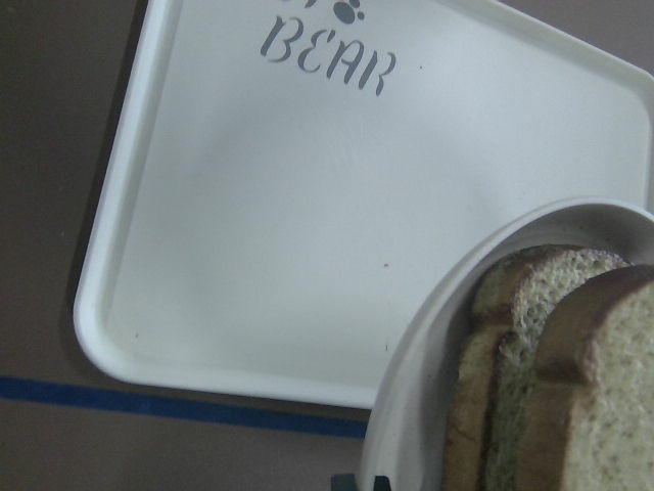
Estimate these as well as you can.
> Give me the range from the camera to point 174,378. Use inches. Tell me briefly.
Estimated at 9.3 inches.
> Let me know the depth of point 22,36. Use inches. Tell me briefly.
Estimated at 9.1 inches.
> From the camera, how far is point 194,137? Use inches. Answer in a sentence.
The depth is 10.0 inches.
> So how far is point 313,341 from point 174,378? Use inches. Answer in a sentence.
I'd say 3.0 inches.
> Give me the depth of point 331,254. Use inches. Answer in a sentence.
The camera is 10.9 inches from point 331,254.
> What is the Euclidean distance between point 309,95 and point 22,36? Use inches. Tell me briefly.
Estimated: 5.8 inches.
